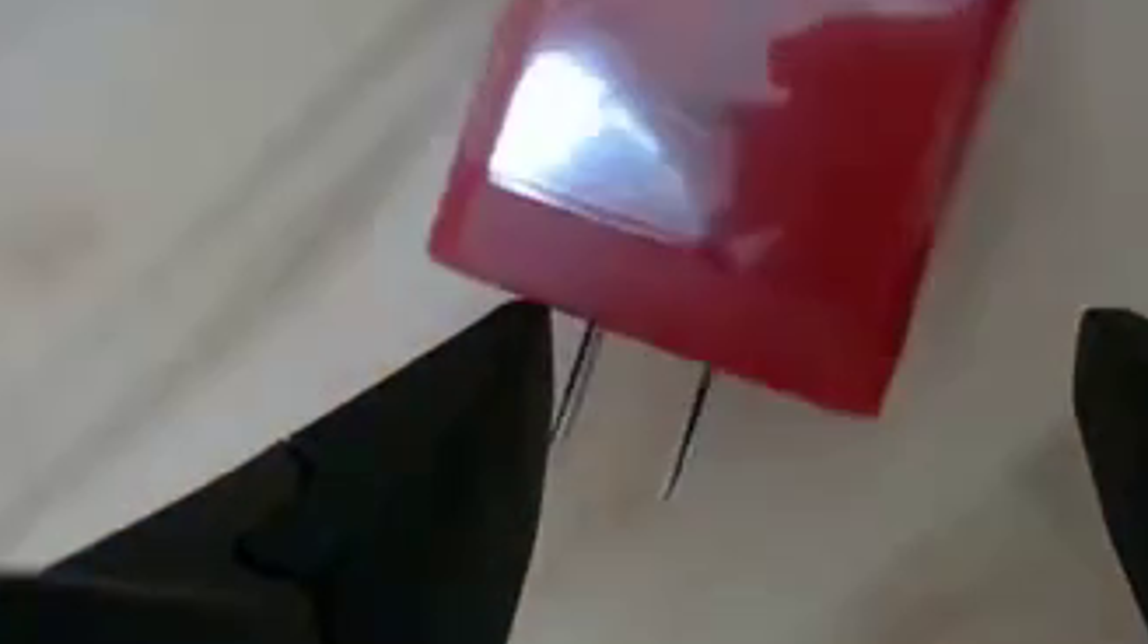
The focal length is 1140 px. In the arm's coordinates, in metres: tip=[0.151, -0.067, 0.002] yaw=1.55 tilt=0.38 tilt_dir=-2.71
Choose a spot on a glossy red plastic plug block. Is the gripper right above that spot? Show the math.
Glossy red plastic plug block: pixel (754, 29)
Where the gripper would land: (821, 348)
Error right in the image ≈ -0.006 m
Error up in the image ≈ 0.030 m
Image right, in the arm's axes = (cos(yaw), sin(yaw)) = (cos(1.55), sin(1.55)) = (0.021, 1.000)
Image up, in the arm's axes = (-sin(yaw), cos(yaw)) = (-1.000, 0.021)
Move = error right × image right + error up × image up = -0.006 × (0.021, 1.000) + 0.030 × (-1.000, 0.021) = (-0.030, -0.005) m
Target = tip + move = (0.151, -0.067) + (-0.030, -0.005) = (0.121, -0.072) m
Length of the move = √((-0.030)² + (-0.005)²) = 0.030 m
Lined up (within 0.02 m)? 0.030 ≥ 0.02, so no
